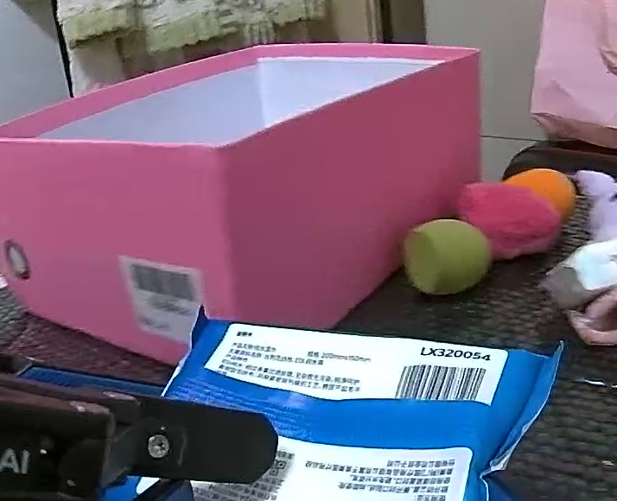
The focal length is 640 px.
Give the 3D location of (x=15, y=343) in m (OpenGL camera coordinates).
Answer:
(-0.166, -0.048, -0.334)

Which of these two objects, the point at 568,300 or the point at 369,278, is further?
the point at 369,278

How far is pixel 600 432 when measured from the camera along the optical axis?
0.226 metres

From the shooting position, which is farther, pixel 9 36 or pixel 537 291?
pixel 9 36

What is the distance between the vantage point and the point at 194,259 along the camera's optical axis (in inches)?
10.08

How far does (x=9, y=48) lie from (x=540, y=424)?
164.6 centimetres

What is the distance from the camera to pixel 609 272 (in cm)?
28.1

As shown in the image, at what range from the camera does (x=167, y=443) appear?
12.3 cm

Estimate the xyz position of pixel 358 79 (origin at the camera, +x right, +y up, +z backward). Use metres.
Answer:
(0.038, 0.137, -0.500)

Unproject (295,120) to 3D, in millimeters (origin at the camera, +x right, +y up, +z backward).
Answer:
(-6, 54, -264)

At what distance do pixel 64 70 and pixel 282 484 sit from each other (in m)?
1.711

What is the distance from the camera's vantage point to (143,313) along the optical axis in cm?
29.2

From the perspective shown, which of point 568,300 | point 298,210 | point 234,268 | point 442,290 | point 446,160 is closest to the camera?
point 234,268

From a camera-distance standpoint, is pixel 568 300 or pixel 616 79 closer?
pixel 568 300

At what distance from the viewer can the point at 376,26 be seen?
1.358 m

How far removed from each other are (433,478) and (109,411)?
0.072m

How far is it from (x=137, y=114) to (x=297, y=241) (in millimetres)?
230

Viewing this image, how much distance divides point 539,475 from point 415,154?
0.210 meters

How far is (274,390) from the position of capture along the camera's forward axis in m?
0.182

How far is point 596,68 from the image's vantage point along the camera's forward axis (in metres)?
0.939

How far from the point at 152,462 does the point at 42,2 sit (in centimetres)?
172.7

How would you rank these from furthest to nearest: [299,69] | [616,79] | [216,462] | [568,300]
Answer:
1. [616,79]
2. [299,69]
3. [568,300]
4. [216,462]

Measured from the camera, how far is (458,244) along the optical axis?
1.074 feet
